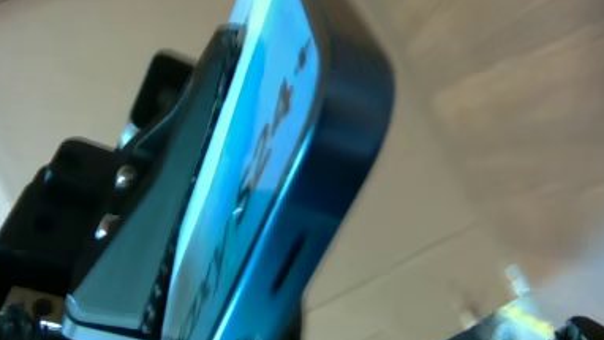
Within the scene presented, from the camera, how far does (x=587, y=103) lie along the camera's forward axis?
507mm

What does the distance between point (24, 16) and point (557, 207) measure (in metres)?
0.803

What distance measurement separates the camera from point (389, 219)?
33.77 inches

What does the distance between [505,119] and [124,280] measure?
0.621 metres

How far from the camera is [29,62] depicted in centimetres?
77.2

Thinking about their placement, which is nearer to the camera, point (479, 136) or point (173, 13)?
point (479, 136)

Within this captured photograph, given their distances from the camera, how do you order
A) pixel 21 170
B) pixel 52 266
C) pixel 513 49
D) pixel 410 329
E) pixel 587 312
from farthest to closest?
pixel 410 329 > pixel 21 170 > pixel 587 312 > pixel 513 49 > pixel 52 266

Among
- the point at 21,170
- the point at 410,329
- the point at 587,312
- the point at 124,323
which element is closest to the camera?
the point at 124,323

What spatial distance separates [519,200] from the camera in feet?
2.387

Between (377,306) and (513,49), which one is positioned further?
(377,306)

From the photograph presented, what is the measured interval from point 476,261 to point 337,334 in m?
0.269

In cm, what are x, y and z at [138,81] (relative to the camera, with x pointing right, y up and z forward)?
(-25.4, 13.8, 79.6)

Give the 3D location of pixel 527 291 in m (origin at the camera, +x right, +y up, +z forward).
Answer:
(0.377, -0.203, 0.856)

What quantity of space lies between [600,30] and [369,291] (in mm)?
537

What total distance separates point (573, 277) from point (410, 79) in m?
0.387

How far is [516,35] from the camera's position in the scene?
0.559 meters

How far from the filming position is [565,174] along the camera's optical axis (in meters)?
0.599

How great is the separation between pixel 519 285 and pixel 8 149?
84.7 cm

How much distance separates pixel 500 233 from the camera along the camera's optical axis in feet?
2.774

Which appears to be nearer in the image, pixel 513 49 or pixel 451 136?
pixel 513 49

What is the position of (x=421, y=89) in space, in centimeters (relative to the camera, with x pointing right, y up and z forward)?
(20.1, 13.6, 85.7)

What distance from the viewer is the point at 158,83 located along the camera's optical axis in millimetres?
210

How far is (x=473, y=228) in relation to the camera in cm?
88.1
